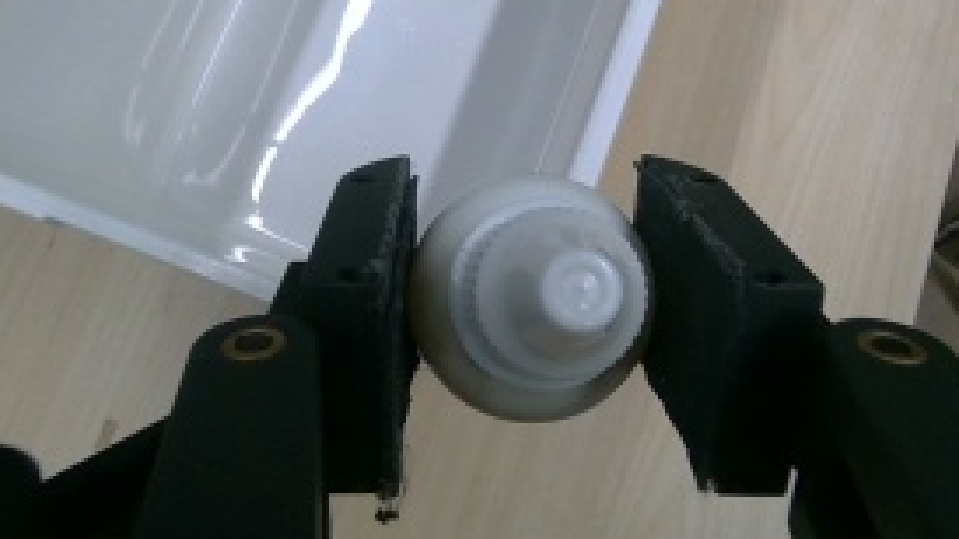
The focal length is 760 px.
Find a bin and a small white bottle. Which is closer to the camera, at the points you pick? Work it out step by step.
Bin: pixel (243, 12), depth ≈ 33.8 cm
Small white bottle: pixel (530, 295), depth ≈ 8.1 cm
Depths: 8.1 < 33.8
Closer to the camera: small white bottle
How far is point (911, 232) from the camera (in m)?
0.306
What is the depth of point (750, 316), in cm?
7.3
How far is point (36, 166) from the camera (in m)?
0.243
